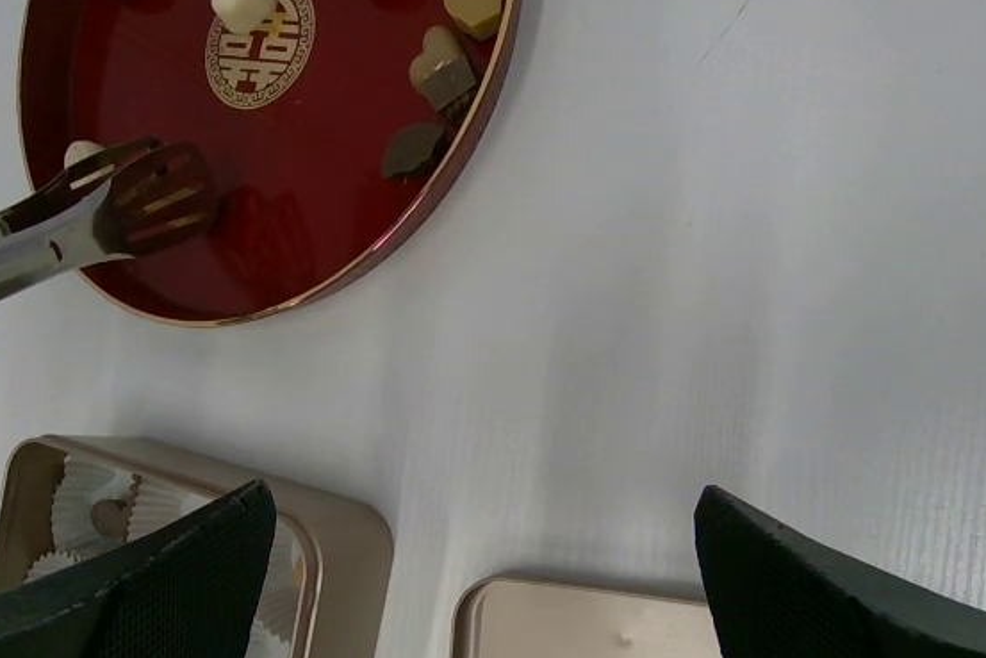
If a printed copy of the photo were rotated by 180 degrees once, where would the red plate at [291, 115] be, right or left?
right
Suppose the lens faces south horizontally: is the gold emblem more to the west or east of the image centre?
east
